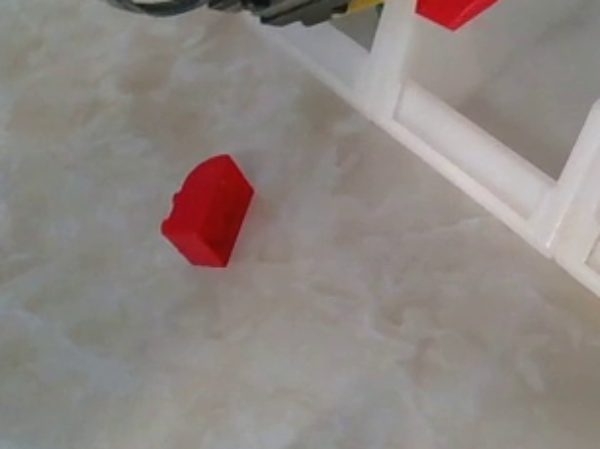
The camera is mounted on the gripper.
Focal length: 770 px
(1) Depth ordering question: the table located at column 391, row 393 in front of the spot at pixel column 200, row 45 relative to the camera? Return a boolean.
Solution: true
